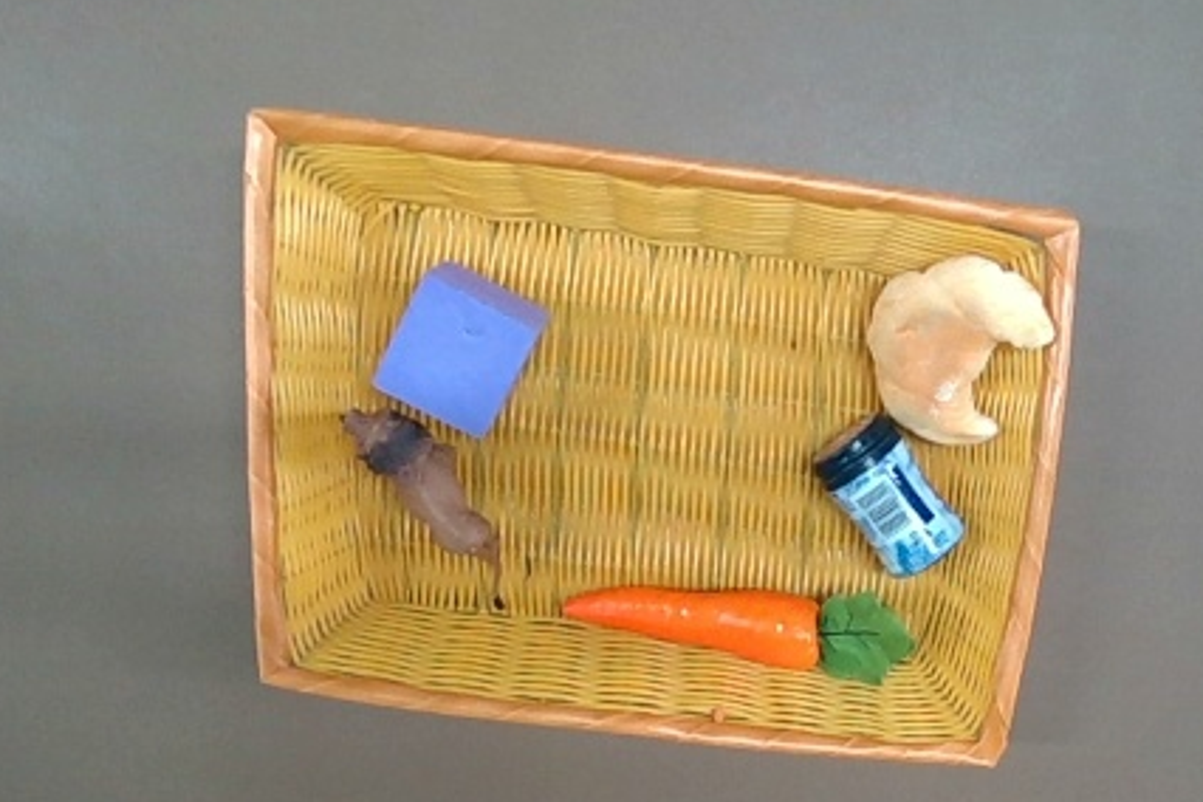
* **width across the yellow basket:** 39.6 centimeters
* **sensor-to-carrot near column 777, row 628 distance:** 59.1 centimeters
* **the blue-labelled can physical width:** 4.2 centimeters
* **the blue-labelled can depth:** 56.0 centimeters
